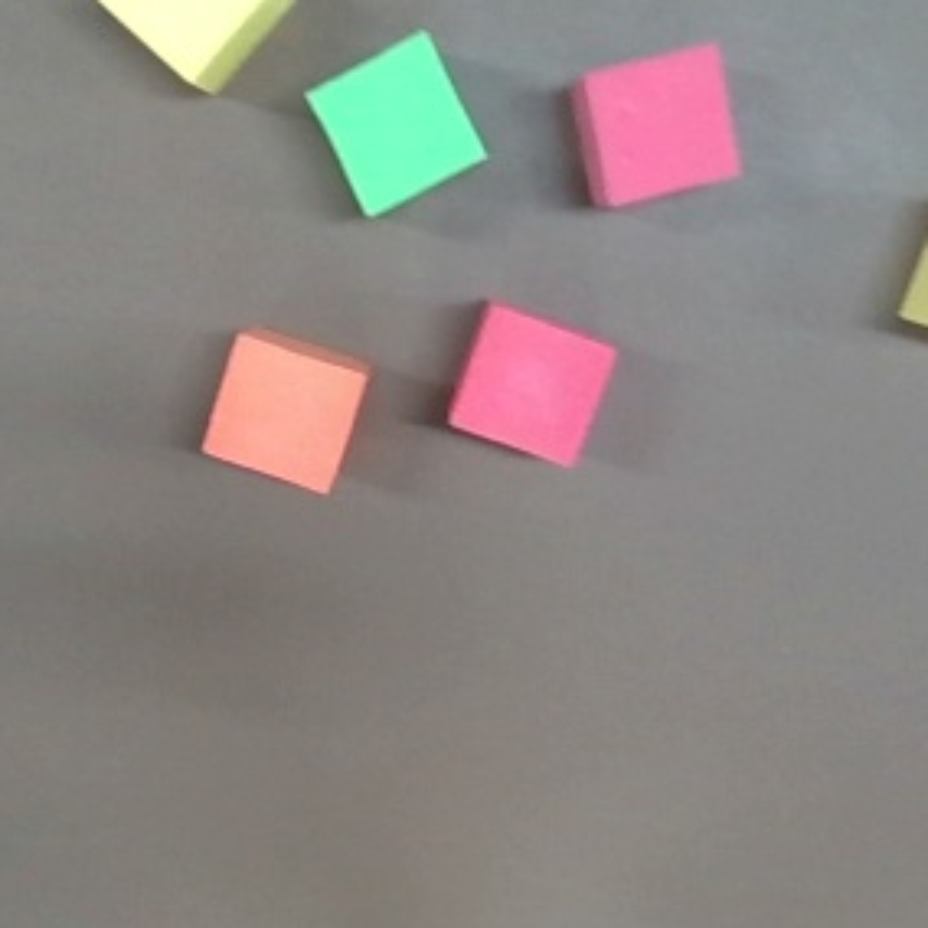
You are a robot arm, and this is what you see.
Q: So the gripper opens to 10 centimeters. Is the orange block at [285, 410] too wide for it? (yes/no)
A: no
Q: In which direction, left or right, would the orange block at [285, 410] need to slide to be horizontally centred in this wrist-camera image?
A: right
